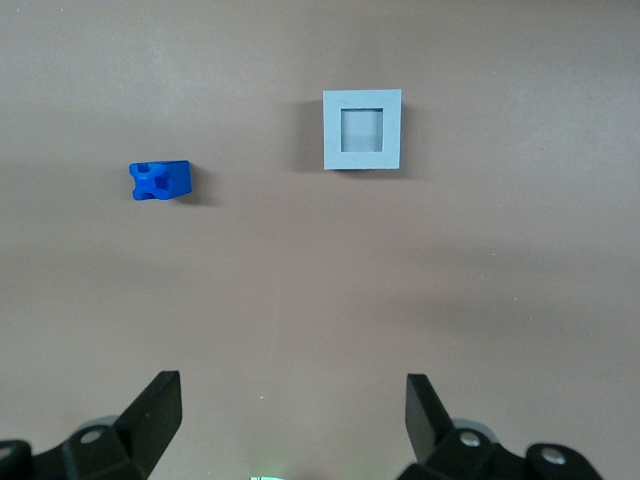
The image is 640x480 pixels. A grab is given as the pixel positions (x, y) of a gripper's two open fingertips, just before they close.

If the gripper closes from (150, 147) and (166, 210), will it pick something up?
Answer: Yes

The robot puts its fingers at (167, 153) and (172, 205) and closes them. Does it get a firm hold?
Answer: Yes

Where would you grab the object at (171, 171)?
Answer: [[124, 181], [191, 178]]

